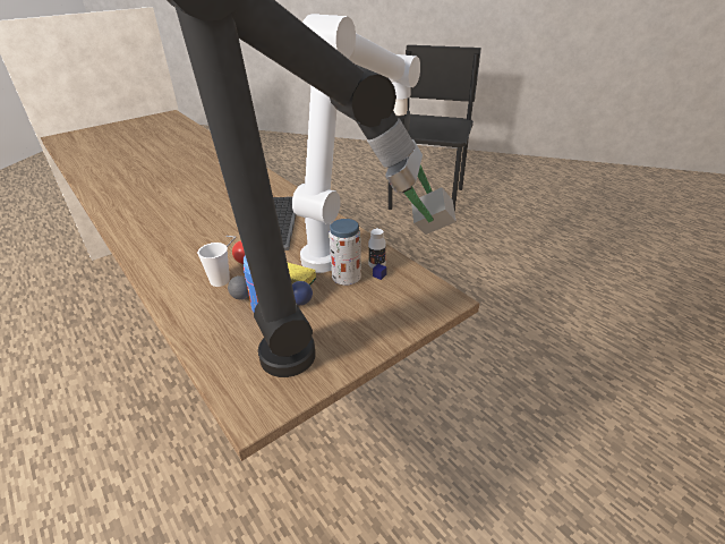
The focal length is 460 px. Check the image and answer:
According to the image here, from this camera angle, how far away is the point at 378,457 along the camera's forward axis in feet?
4.84

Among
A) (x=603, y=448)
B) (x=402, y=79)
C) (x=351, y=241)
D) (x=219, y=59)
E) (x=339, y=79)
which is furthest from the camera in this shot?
(x=603, y=448)

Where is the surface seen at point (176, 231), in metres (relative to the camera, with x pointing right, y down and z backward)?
(-0.550, -0.119, -1.352)

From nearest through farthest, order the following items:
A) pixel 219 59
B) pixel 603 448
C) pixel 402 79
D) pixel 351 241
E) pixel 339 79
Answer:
pixel 219 59
pixel 339 79
pixel 351 241
pixel 402 79
pixel 603 448

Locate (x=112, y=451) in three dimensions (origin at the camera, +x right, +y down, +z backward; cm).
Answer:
(-82.1, 59.0, -150.6)

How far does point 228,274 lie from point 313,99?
0.47 metres

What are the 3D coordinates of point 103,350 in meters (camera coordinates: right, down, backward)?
(-1.061, 0.323, -1.879)

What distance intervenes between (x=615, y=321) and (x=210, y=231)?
5.551 ft

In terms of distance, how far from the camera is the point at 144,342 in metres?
1.91

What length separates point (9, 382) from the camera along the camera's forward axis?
68.92 inches

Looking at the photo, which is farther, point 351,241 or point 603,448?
point 603,448

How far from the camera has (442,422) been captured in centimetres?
157.7

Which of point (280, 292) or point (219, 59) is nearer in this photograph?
point (219, 59)

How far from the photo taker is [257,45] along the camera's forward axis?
0.62 metres

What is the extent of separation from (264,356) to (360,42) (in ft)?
2.36

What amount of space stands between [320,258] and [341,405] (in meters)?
0.70

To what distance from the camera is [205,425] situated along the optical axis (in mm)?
1581

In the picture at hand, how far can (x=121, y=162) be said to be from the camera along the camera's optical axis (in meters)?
1.78

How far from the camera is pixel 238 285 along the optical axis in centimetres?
105.6

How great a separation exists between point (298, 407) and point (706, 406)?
1.55 m

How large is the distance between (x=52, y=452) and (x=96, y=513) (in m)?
0.31

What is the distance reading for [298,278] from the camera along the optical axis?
110.8 centimetres
